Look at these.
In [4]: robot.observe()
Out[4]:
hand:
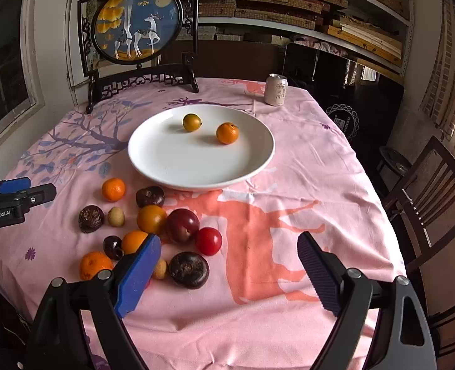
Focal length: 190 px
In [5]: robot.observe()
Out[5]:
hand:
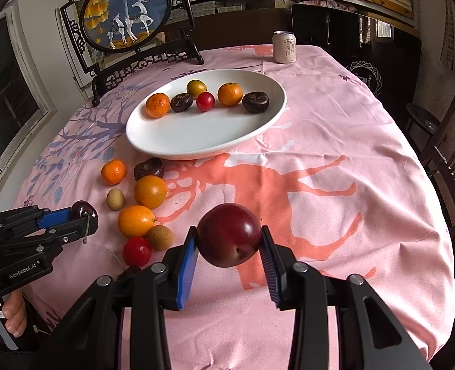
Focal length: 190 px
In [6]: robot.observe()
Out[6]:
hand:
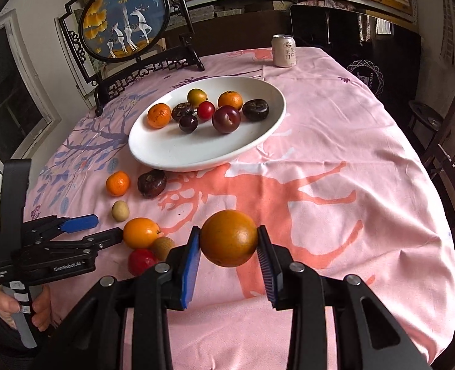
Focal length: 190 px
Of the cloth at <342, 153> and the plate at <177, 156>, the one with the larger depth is the plate.
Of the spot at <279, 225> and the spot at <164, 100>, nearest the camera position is the spot at <279, 225>.
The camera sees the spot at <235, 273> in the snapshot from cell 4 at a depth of 20 centimeters.
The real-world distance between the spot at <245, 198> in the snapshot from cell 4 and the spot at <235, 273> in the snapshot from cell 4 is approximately 11 centimeters.
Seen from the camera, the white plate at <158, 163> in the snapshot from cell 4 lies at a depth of 30 centimeters.
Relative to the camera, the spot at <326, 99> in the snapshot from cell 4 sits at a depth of 105 centimeters.
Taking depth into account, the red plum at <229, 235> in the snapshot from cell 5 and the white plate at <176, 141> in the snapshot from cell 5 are 20 centimeters apart.
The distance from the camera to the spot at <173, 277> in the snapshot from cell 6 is 8 centimeters.
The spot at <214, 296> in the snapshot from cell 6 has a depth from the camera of 15 centimeters.
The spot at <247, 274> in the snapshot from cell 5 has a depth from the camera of 15 centimeters.
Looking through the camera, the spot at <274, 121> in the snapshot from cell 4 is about 43 centimeters away.
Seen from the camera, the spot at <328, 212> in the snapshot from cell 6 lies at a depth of 17 centimeters.
